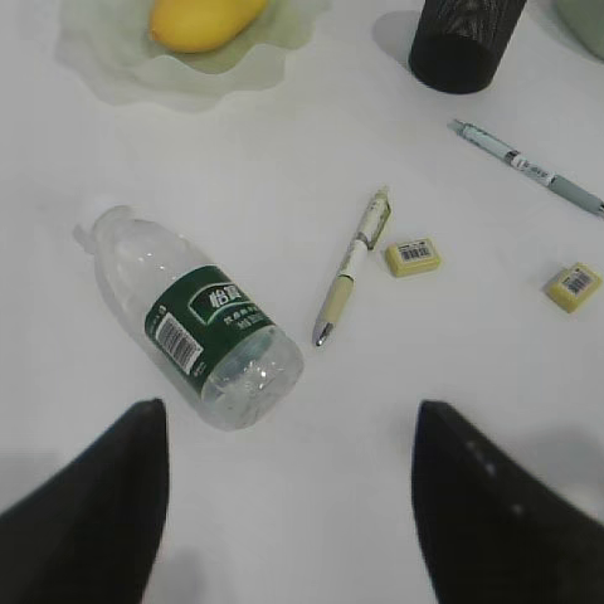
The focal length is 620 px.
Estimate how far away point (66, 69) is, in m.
0.52
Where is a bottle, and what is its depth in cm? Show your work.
Pixel: (234, 357)
Edge pixels: (148, 337), (218, 268)
Size in the image = √((218 − 148)² + (337 − 268)²) = 98 px
Real size ≈ 5.6 cm
Depth = focal length × real size ÷ size in the image = 620 × 5.6 ÷ 98 = 35.4 cm
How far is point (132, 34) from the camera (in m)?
0.54
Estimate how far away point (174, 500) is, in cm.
33.5
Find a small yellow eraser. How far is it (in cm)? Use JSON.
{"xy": [579, 282], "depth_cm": 42.5}
